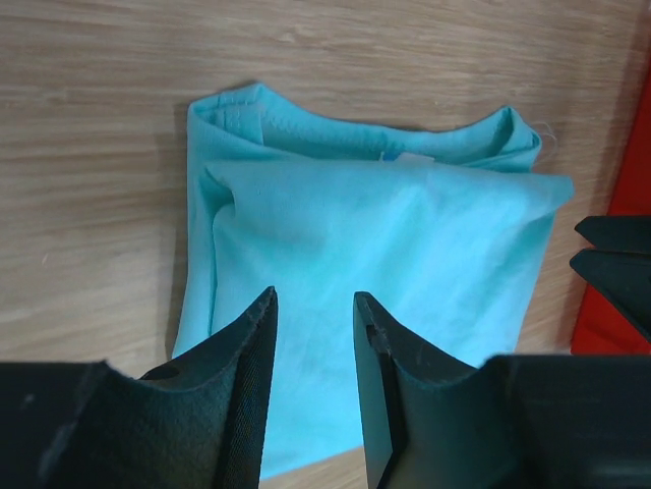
> Looking at this photo, what's the depth of the surface at x=11, y=206?
5.4 in.
> Depth reading at the surface at x=185, y=307?
6.7 in.
> closest to cam between the surface at x=391, y=29 and the surface at x=573, y=84?
The surface at x=391, y=29.
